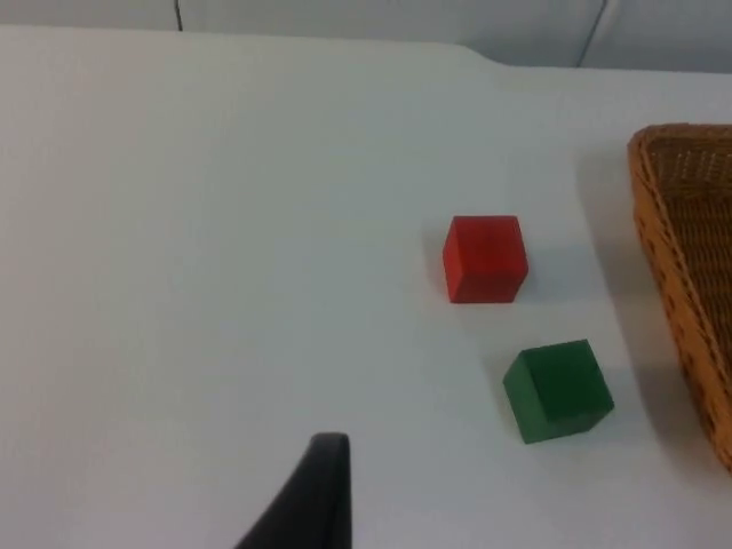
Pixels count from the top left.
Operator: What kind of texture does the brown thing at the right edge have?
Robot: It has a woven, wicker-like texture.
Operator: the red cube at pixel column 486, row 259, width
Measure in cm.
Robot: 6.4
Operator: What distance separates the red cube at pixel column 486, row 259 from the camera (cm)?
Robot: 50.3
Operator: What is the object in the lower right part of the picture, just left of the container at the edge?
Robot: It is a green cube.
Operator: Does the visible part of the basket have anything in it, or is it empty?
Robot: The part of the basket that can be seen is empty.
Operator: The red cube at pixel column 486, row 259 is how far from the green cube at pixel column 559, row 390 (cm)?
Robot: 10.6
